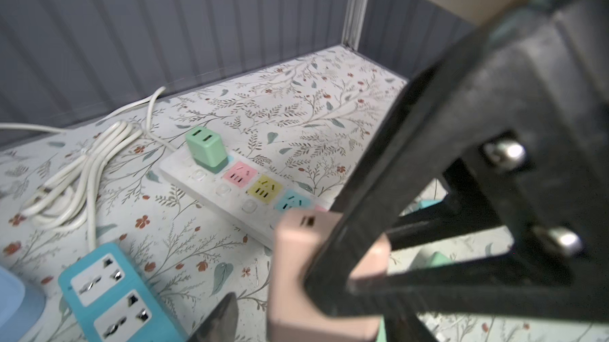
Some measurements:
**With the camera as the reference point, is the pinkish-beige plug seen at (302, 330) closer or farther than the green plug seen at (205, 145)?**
Closer

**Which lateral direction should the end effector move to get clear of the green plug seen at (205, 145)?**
Right

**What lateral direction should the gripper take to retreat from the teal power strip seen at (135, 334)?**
Right

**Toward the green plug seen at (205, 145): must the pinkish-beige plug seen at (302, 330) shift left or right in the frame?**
Left

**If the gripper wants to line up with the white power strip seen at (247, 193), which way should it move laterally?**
Left

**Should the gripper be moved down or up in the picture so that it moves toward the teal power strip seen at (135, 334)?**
Down

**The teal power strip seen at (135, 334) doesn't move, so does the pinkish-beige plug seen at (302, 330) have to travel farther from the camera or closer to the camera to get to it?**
Farther

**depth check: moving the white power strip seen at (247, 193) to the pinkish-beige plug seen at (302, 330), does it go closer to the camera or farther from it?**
Closer

